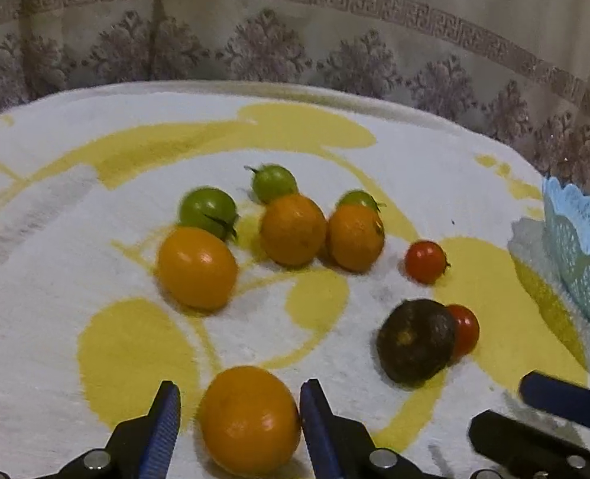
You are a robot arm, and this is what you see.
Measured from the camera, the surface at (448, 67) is five hundred thirty-seven millimetres away.
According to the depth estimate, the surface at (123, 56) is four hundred forty-one millimetres from the camera.
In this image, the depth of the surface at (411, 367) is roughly one hundred fifty-five millimetres.
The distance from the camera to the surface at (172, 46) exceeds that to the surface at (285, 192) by one hundred ninety-one millimetres.
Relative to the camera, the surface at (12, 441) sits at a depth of ninety-five millimetres.
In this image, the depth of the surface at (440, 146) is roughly four hundred twenty millimetres.
